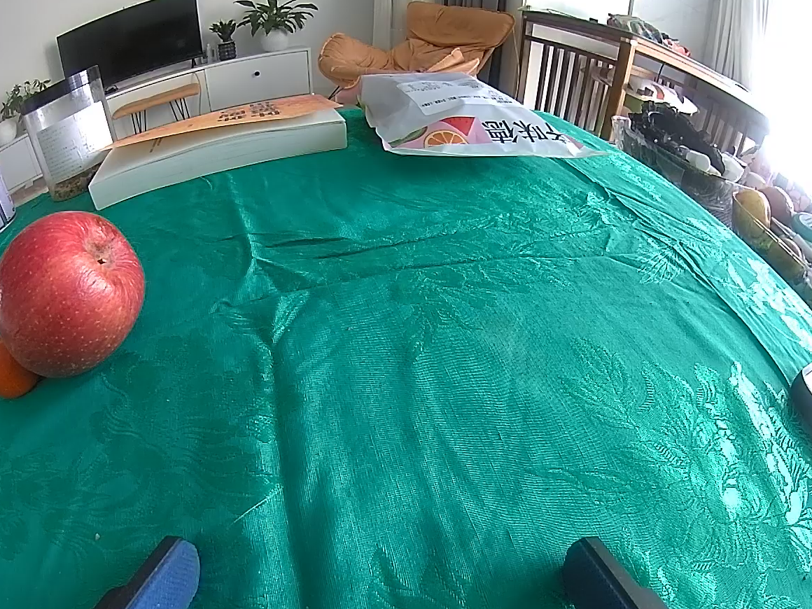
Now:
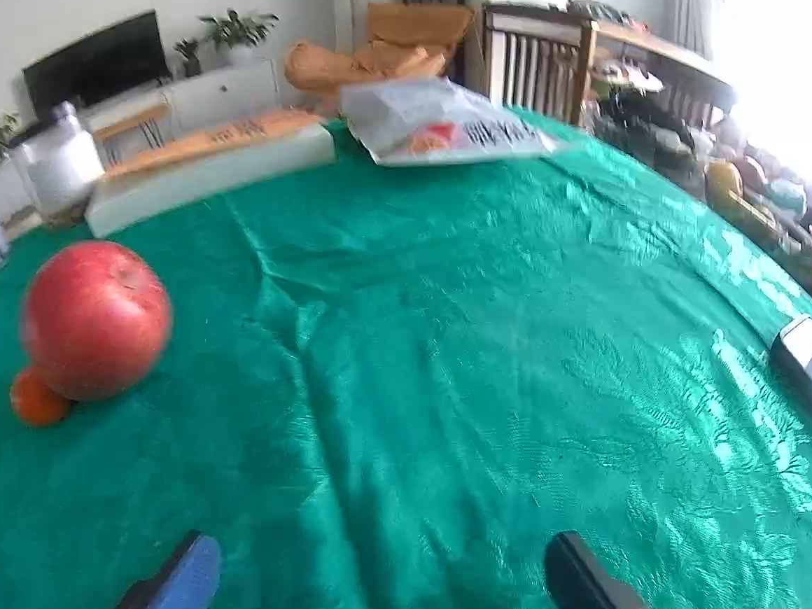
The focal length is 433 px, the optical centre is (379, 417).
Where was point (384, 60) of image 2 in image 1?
[418, 58]
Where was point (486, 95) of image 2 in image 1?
[517, 100]
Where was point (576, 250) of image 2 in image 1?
[591, 260]
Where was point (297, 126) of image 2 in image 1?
[312, 110]
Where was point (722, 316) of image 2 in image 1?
[741, 346]
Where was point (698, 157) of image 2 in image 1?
[728, 182]
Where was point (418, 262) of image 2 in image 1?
[417, 257]
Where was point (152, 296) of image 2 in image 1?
[125, 272]
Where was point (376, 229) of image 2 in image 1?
[378, 220]
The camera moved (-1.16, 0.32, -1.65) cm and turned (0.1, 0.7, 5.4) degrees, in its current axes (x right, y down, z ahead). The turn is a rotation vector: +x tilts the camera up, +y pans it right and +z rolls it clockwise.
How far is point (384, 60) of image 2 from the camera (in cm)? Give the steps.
Same point in image 1: (418, 58)
Lens distortion: too large to triangulate
Depth by eye: about 136.0 cm
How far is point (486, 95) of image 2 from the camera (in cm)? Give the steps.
Same point in image 1: (517, 100)
Lens distortion: too large to triangulate
Depth by eye: about 167.0 cm
